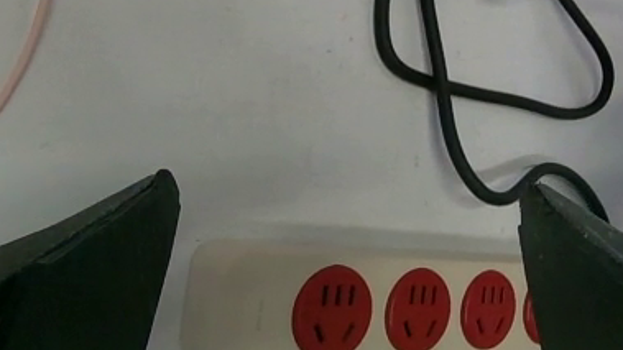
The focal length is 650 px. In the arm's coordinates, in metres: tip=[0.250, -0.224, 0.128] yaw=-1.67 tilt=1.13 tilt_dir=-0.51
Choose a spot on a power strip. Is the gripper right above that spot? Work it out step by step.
Power strip: pixel (273, 309)
Where the gripper would land: (155, 185)
Error right in the image ~ 0.035 m
Error up in the image ~ -0.046 m
Image right, in the arm's axes = (cos(yaw), sin(yaw)) = (cos(-1.67), sin(-1.67)) = (-0.099, -0.995)
Image up, in the arm's axes = (-sin(yaw), cos(yaw)) = (0.995, -0.099)
Move = error right * image right + error up * image up = 0.035 * (-0.099, -0.995) + (-0.046) * (0.995, -0.099) = (-0.049, -0.030) m
Target = tip + move = (0.250, -0.224) + (-0.049, -0.030) = (0.201, -0.254) m
Distance to move = sqrt((-0.049)**2 + (-0.030)**2) = 0.057 m
Lined up (within 0.02 m)? 0.057 >= 0.02, so no
